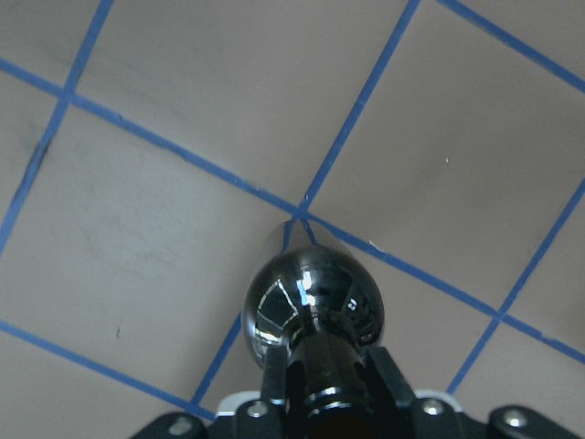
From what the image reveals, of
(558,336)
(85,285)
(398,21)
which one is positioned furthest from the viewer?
(558,336)

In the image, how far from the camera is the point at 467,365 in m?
0.455

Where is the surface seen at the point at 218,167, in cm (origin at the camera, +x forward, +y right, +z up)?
(40.3, -7.5, 4.9)

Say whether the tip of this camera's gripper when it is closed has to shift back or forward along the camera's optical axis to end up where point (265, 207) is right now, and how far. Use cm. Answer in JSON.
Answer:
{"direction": "forward", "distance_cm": 25.1}

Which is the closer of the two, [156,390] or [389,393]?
[389,393]

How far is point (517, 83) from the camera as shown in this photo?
404 mm

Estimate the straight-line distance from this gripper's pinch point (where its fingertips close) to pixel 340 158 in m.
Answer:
0.275

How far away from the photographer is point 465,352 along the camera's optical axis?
45.2cm

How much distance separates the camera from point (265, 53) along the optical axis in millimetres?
386

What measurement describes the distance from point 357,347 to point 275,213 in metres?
0.237

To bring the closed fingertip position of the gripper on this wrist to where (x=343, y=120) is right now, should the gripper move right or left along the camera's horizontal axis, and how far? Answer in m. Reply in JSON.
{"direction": "right", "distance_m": 0.032}

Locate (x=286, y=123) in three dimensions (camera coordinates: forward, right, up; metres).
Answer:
(0.399, -0.009, 0.089)

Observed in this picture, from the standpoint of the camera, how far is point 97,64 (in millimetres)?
380

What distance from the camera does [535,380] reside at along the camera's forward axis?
46.3cm

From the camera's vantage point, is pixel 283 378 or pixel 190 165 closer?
pixel 283 378

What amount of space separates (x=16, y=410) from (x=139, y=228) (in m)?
0.236

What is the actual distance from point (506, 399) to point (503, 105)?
316mm

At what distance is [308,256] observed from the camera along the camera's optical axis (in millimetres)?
212

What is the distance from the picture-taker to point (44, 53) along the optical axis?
375 millimetres

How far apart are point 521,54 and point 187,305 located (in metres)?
0.404

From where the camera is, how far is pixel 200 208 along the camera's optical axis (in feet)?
1.341

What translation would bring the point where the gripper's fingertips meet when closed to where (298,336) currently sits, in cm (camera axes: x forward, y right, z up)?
(2.3, -1.1, 0.8)

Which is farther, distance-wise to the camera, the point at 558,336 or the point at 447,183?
the point at 558,336

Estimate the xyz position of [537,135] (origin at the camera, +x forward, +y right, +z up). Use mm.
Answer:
(414, 236, 81)

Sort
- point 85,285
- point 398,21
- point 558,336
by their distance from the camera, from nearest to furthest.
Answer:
point 398,21 → point 85,285 → point 558,336

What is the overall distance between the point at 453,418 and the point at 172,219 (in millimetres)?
344
